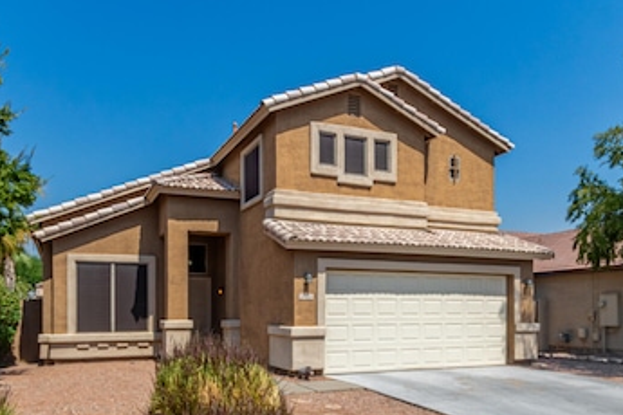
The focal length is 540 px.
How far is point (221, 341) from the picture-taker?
7.81 meters

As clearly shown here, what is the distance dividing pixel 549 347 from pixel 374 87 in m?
13.4

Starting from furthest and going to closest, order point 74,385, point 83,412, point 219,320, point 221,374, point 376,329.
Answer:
1. point 219,320
2. point 376,329
3. point 74,385
4. point 83,412
5. point 221,374

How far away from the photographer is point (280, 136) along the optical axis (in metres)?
13.6

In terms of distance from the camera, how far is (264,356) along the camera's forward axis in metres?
13.0

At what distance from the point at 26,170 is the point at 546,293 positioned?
19.3 meters

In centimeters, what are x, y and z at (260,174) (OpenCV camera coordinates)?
(-135, -84, 1420)

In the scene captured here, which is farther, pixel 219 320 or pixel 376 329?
pixel 219 320

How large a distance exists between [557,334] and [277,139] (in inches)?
570

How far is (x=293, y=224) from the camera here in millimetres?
13021

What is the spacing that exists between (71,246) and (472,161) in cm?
1224

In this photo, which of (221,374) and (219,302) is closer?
(221,374)

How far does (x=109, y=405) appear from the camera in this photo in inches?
333

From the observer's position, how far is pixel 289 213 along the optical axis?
1330 cm

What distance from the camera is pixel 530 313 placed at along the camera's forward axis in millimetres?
14830

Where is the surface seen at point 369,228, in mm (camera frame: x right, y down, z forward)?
(1464, 574, 14008)

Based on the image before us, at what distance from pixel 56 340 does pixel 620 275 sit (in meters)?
18.7

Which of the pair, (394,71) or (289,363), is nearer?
(289,363)

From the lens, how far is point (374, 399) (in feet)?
31.3

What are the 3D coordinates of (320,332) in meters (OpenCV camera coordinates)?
(0.19, 2.84, 11.88)

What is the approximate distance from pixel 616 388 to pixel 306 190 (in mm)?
8165

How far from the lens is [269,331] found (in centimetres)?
1271

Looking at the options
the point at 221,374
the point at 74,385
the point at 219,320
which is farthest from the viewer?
the point at 219,320
